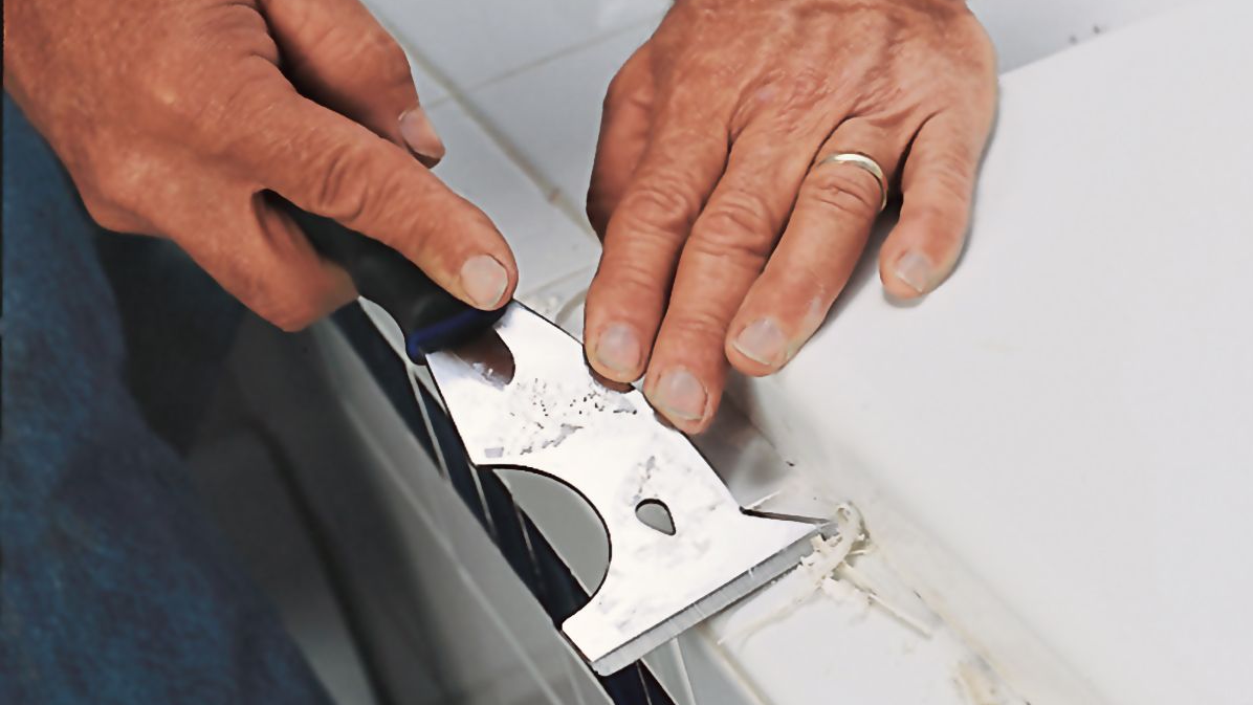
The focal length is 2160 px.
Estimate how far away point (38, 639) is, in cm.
77.5
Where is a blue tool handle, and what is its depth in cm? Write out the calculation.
Pixel: (395, 286)
Edges: (281, 203), (465, 338)
Span in the image = sqrt((465 - 281)^2 + (338 - 203)^2) = 228 px
Actual span ≈ 6.0 cm
Depth = focal length * actual span / span in the image = 2160 * 6.0 / 228 = 56.8 cm
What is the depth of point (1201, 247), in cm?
52.2
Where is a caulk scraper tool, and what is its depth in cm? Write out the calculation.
Pixel: (584, 453)
Edges: (298, 211), (738, 598)
Span in the image = sqrt((738 - 298)^2 + (598 - 211)^2) = 586 px
Actual span ≈ 14.4 cm
Depth = focal length * actual span / span in the image = 2160 * 14.4 / 586 = 53.1 cm
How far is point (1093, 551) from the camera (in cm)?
47.0
